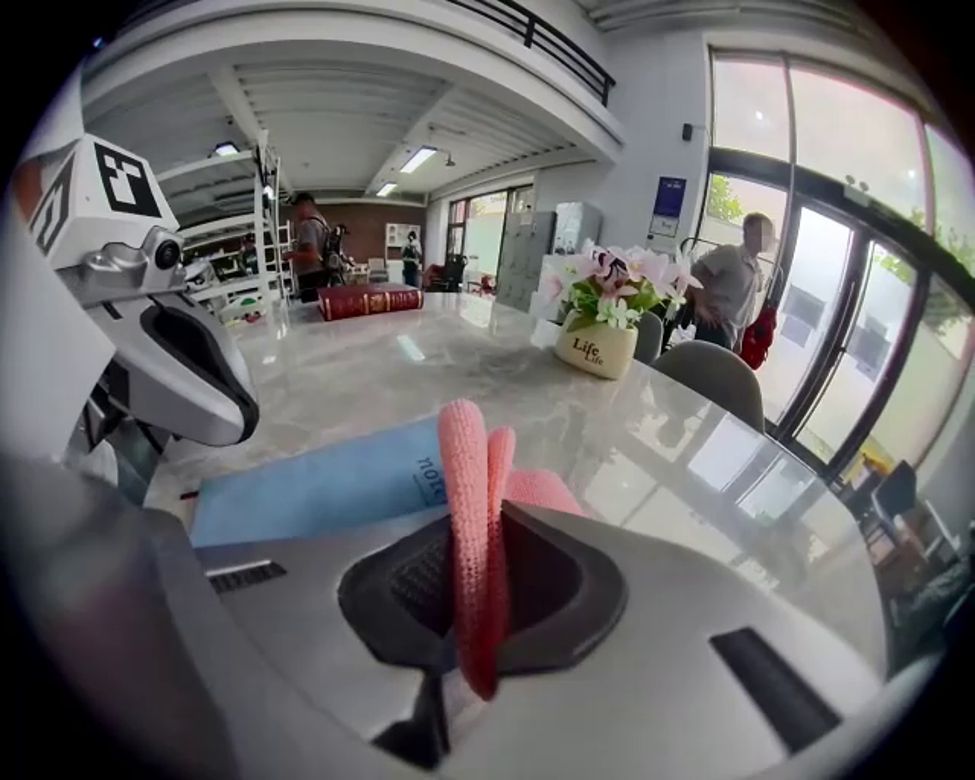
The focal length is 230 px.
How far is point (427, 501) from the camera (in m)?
0.122
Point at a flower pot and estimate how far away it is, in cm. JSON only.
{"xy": [600, 351], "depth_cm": 30.7}
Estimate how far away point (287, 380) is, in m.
0.216
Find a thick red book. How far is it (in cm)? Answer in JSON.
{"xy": [346, 302], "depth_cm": 40.4}
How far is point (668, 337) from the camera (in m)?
2.026
